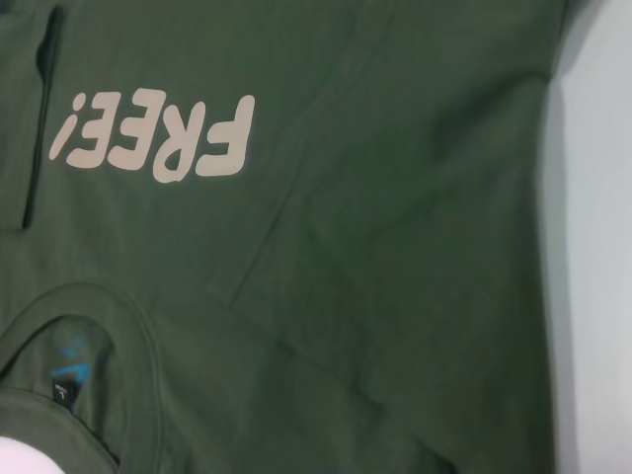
**How much extra distance from the camera does the point at 242,52 have compared with the point at 604,400?
(A) 5.6 inches
(B) 4.0 inches
(C) 2.8 inches
(D) 2.0 inches**
(A)

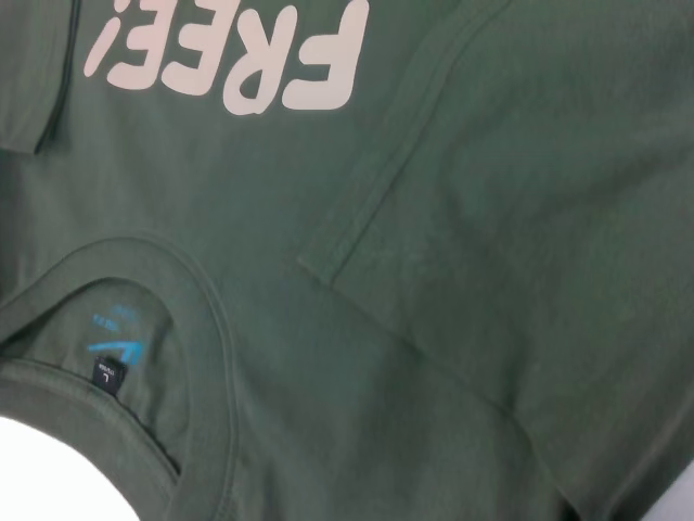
**How much extra distance from the camera does the point at 260,233 have compared with the point at 477,381?
(A) 2.4 inches
(B) 5.0 inches
(C) 3.4 inches
(D) 1.6 inches**
(A)

